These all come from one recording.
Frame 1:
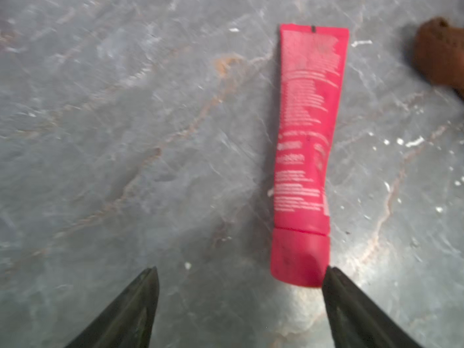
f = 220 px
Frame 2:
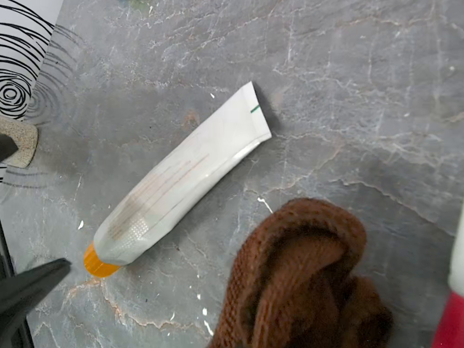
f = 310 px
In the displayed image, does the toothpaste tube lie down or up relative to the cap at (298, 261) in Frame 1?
Up

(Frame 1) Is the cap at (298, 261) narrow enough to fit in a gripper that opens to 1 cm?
No

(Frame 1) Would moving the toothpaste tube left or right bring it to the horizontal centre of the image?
Left

